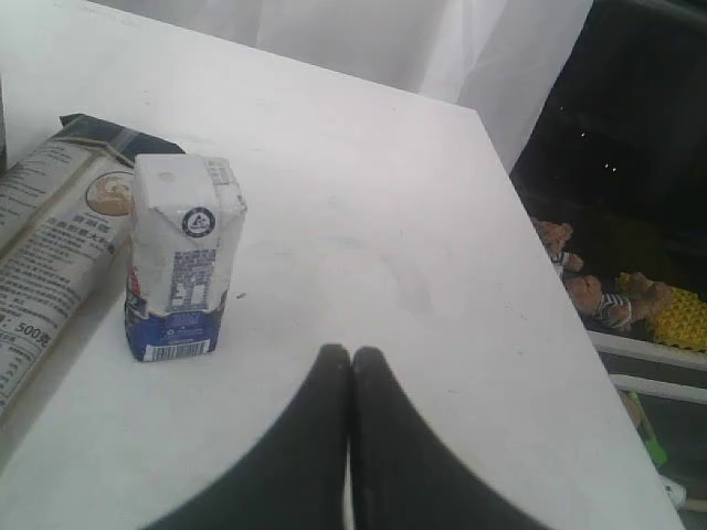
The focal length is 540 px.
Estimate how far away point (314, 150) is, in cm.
52.4
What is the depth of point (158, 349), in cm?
28.4
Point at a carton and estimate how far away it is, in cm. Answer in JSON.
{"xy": [181, 256], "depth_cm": 24.8}
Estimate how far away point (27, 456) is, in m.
0.24
